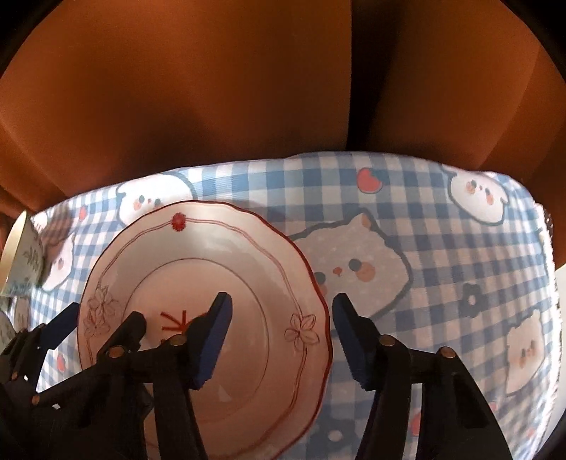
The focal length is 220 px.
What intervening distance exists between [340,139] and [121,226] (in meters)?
0.23

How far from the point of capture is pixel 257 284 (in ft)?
0.41

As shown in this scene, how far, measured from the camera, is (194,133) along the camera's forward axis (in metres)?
0.16

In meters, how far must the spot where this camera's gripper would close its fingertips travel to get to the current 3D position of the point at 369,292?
0.06

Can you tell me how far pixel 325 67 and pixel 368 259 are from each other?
0.14 meters

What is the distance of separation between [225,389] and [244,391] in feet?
0.04

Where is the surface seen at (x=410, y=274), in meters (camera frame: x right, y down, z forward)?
(0.093, 0.023, 0.136)

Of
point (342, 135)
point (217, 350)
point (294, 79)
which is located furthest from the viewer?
point (342, 135)

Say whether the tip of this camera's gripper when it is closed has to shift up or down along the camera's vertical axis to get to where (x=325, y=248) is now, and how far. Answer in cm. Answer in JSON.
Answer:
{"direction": "up", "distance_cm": 3.2}

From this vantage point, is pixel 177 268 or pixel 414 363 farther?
pixel 177 268

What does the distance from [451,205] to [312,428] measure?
0.680 ft

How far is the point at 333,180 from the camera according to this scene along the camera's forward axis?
164 mm

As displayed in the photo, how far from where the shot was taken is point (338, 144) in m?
0.17

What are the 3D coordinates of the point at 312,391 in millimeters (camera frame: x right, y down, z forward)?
(14, 68, 83)

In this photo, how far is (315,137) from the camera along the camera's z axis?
0.17 meters

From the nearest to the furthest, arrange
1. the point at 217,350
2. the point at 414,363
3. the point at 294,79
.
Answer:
the point at 414,363 → the point at 217,350 → the point at 294,79

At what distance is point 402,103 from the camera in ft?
0.43

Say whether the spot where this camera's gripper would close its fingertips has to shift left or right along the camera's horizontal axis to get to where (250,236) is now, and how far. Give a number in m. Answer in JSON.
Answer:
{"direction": "left", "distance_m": 0.019}

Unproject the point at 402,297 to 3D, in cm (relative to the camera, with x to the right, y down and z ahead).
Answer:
(8.3, 3.7, 13.0)

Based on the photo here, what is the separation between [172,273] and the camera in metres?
0.14

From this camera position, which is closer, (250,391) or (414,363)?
(414,363)

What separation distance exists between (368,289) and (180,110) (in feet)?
0.64

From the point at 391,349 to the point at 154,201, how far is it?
0.717 ft

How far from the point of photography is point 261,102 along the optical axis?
0.442 feet

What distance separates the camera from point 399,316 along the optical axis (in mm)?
124

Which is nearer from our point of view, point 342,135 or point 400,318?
point 400,318

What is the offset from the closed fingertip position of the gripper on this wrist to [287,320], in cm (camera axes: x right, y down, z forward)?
(0.2, 0.3, -2.1)
